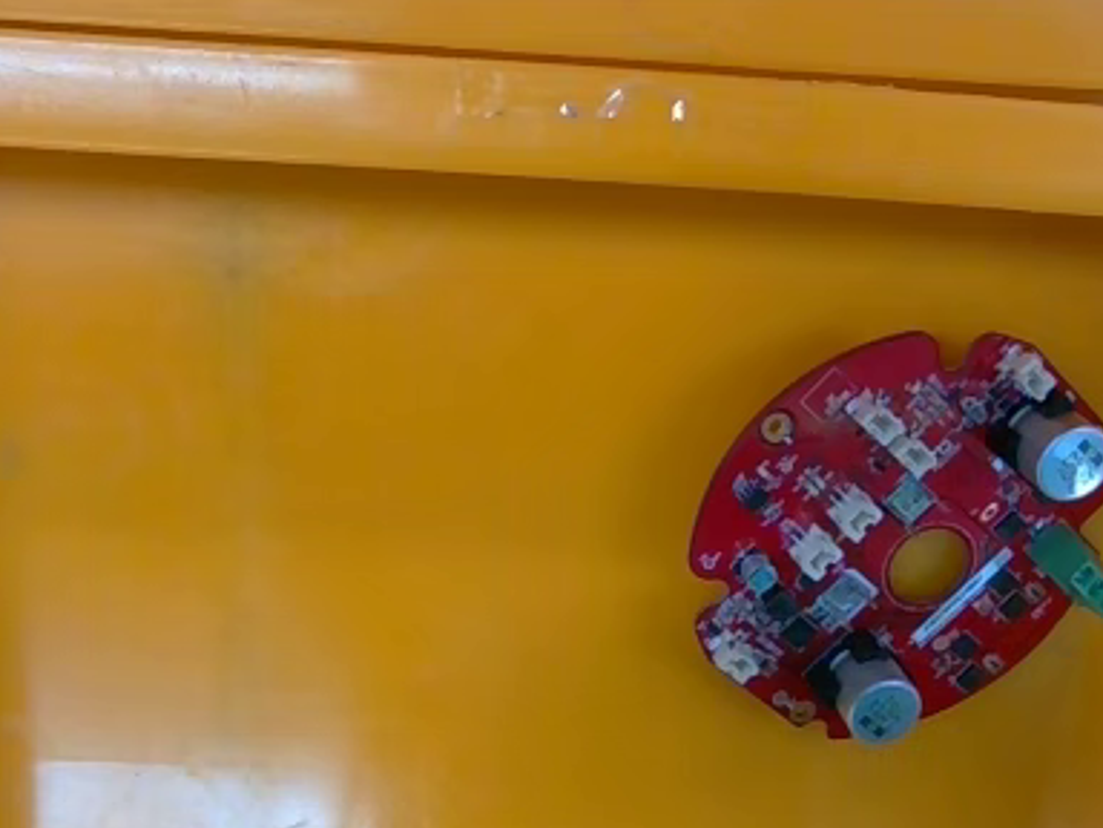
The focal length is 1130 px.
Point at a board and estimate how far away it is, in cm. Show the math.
Position in the image: (903, 533)
Opposite edges: (698, 643), (1095, 416)
Size in the image = sqrt((1095 - 698)^2 + (643 - 416)^2) = 457 px
Physical size ≈ 9.0 cm
Depth = focal length * physical size / size in the image = 1130 * 9.0 / 457 = 22.3 cm
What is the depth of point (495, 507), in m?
0.238
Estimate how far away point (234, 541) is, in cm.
23.8
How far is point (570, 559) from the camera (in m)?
0.243
